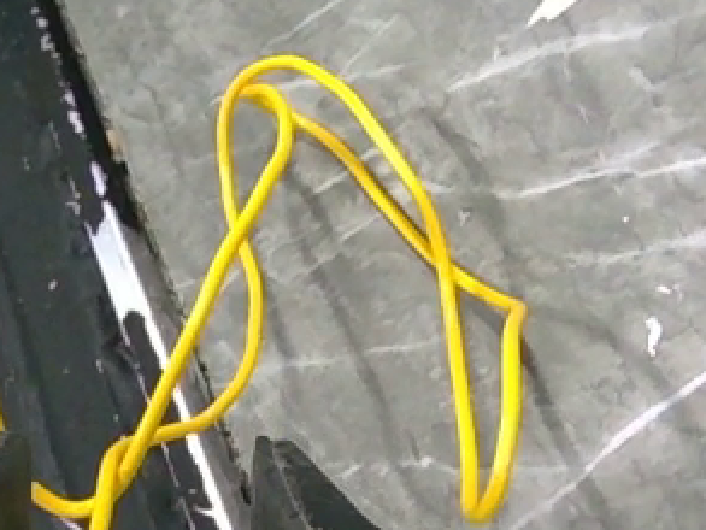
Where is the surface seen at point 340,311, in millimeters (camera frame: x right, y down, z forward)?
(-4, 10, 231)

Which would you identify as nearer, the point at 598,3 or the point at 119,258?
the point at 598,3

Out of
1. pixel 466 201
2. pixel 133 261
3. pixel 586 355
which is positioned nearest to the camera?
pixel 586 355

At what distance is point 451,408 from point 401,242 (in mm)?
38

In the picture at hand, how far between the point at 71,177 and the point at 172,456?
0.090 meters

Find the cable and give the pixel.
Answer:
[237,273]

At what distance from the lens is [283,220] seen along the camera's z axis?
0.245 metres

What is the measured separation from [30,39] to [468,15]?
144 millimetres

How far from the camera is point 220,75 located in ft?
0.876

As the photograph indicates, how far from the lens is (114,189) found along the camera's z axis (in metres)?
0.276

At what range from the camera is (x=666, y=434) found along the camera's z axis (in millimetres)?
192

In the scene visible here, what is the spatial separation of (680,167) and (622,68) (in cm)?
2.4

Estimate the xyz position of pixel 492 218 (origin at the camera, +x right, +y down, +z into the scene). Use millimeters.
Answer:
(27, -9, 219)

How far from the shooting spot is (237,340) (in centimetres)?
24.3

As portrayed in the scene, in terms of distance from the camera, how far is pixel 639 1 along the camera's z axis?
216 mm

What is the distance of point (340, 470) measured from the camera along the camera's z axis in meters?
0.221

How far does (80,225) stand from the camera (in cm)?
27.9
